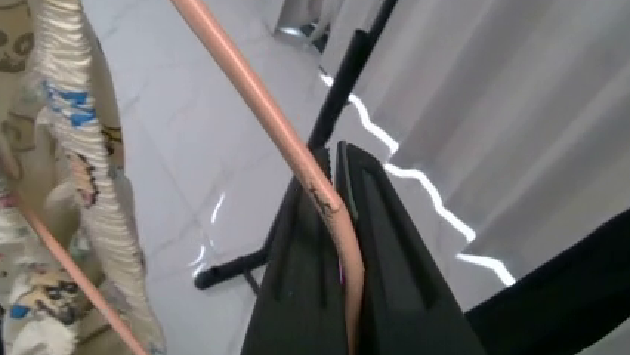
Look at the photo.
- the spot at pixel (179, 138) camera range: 5.1 feet
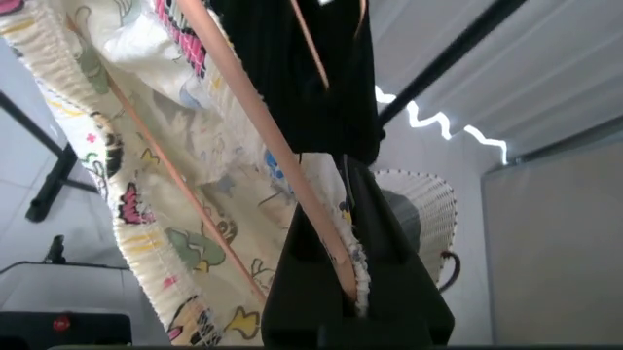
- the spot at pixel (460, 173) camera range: 5.0 feet
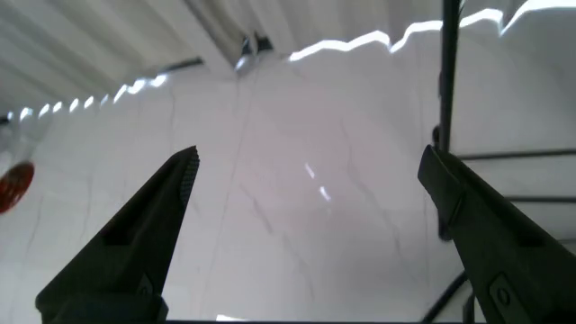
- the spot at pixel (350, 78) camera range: 4.4 feet
